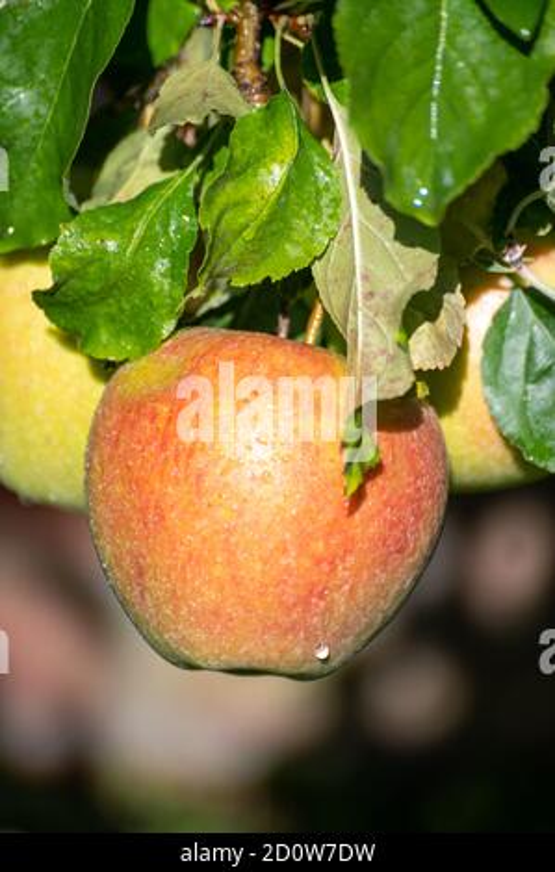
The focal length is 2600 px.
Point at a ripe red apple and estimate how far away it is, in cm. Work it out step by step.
Location: (255, 514)
Edge pixels: (91, 444), (411, 585)
Apparent size = √((411 − 91)² + (585 − 444)²) = 350 px
Real size ≈ 7.8 cm
Distance from the camera = focal length × real size ÷ apparent size = 2600 × 7.8 ÷ 350 = 57.9 cm
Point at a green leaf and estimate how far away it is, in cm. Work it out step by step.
Location: (374, 271)
Edge pixels: (329, 89), (388, 397)
Apparent size = √((388 − 329)² + (397 − 89)²) = 314 px
Real size ≈ 6.7 cm
Distance from the camera = focal length × real size ÷ apparent size = 2600 × 6.7 ÷ 314 = 55.5 cm
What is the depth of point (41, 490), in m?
0.67
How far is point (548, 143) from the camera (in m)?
0.56
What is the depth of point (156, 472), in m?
0.58
